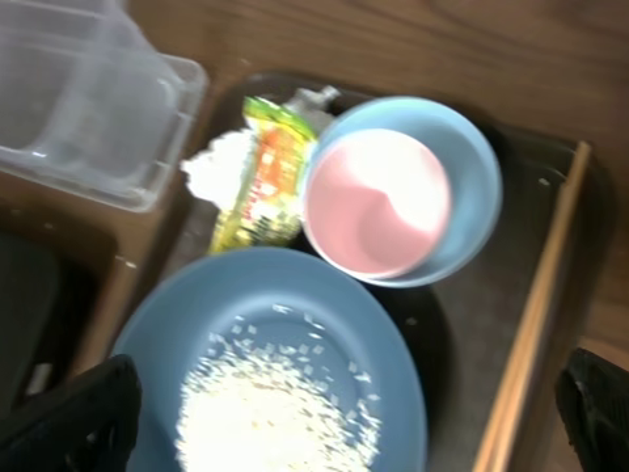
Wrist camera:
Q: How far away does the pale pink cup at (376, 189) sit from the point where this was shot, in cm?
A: 22.8 cm.
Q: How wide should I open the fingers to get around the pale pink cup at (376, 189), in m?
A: 0.075 m.
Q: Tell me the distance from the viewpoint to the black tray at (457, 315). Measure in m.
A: 0.278 m.
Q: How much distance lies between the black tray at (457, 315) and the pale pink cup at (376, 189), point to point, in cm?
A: 10.8 cm.
